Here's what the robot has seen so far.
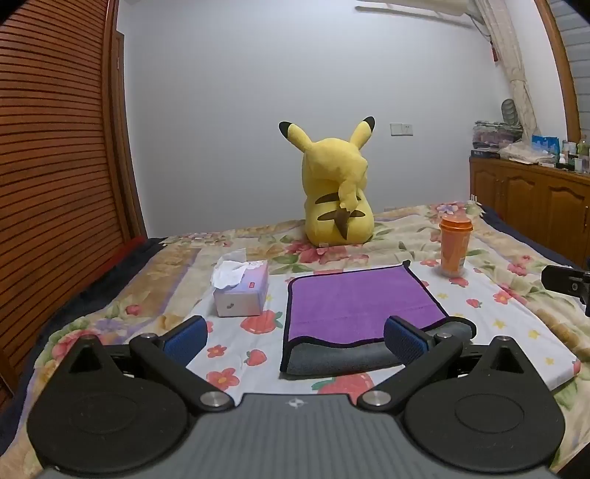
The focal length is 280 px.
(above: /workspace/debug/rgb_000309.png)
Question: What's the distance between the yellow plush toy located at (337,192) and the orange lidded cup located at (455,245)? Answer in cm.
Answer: 42.2 cm

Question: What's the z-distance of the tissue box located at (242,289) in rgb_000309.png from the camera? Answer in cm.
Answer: 50.8 cm

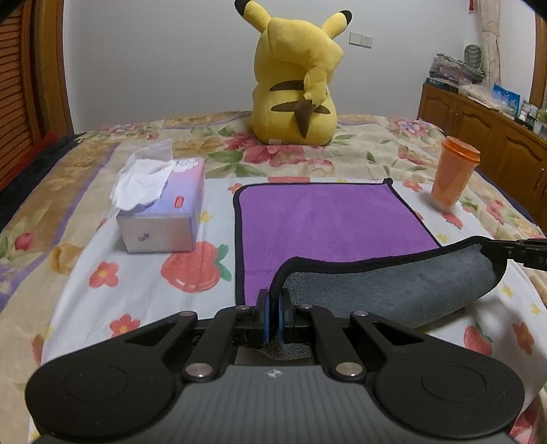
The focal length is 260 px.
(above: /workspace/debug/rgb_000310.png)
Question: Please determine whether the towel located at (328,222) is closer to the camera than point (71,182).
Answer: yes

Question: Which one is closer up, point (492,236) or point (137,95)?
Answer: point (492,236)

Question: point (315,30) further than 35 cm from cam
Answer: yes

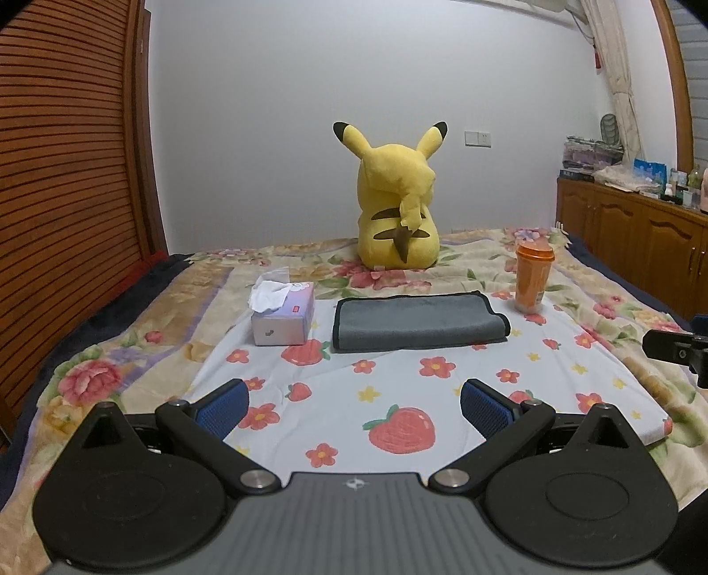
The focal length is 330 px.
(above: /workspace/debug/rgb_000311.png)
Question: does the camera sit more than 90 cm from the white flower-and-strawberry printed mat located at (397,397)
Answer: no

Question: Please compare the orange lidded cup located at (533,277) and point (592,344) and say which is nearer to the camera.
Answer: point (592,344)

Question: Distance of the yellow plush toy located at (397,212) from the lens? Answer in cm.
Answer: 86.3 cm

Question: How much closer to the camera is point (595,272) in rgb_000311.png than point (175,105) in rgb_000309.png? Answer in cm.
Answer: 73.7 cm

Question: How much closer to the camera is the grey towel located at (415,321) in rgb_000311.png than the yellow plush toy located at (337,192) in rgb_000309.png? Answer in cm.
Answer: 28.4 cm

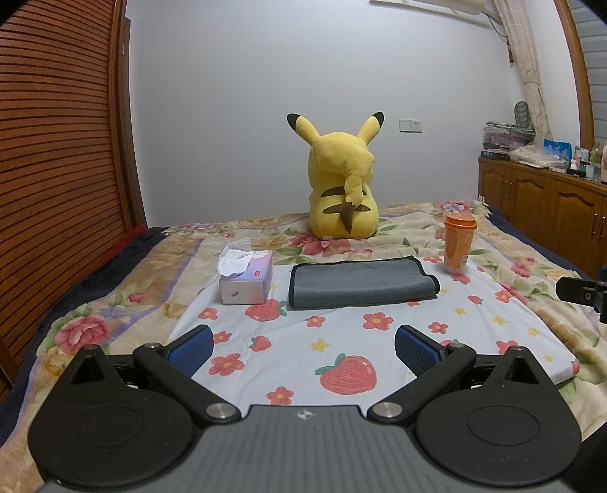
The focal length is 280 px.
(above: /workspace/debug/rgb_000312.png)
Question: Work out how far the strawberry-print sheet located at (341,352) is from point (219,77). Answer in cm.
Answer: 187.1 cm

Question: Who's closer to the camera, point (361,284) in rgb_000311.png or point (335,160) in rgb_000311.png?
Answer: point (361,284) in rgb_000311.png

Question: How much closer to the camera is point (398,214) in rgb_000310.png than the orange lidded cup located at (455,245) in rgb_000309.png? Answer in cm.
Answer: 16.3 cm

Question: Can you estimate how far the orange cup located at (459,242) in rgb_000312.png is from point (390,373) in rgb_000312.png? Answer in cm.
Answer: 37.7 cm

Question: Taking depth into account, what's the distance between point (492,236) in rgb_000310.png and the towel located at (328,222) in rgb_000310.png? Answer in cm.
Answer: 38.7 cm

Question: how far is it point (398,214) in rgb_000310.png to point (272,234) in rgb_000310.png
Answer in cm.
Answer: 21.4 cm

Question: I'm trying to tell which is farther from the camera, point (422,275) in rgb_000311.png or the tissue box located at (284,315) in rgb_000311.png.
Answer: point (422,275) in rgb_000311.png

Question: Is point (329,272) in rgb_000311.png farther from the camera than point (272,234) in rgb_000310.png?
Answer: yes

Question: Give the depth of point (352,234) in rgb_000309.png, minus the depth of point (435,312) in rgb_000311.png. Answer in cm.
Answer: 25.7 cm

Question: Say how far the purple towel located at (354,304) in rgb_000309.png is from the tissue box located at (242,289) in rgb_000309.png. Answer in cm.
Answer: 21.8 cm

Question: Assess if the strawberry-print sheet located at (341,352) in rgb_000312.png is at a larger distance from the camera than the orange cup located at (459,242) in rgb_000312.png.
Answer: no

